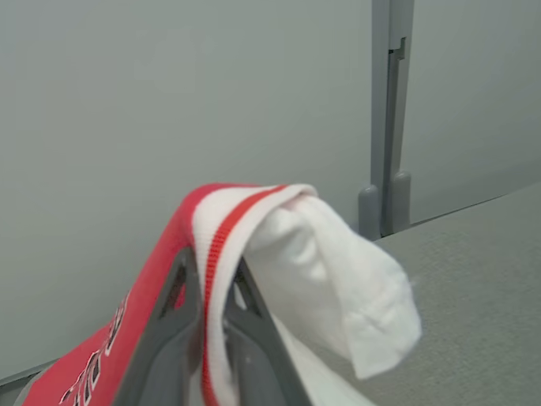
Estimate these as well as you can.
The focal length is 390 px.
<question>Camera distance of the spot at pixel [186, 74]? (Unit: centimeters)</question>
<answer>44.1 cm</answer>
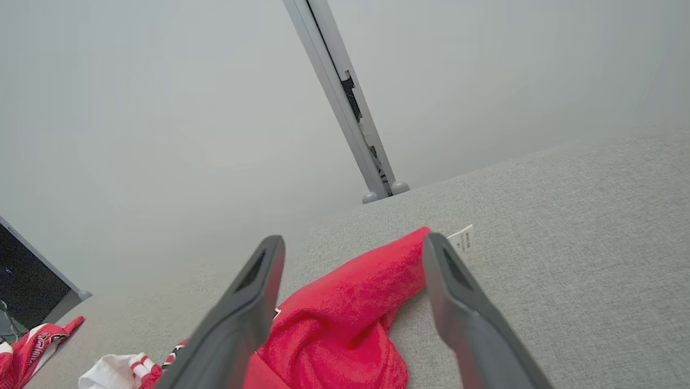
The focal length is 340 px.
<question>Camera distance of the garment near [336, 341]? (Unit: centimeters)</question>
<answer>24.9 cm</answer>
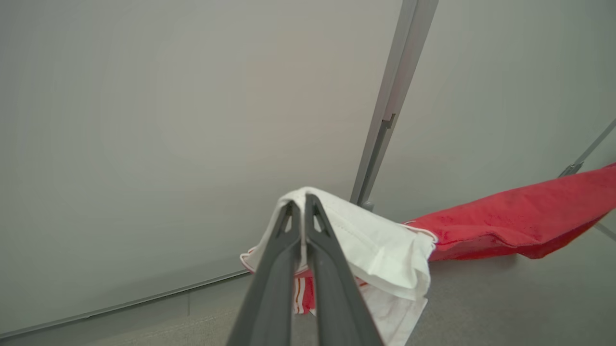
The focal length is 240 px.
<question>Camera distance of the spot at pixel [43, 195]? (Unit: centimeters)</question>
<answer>27.8 cm</answer>
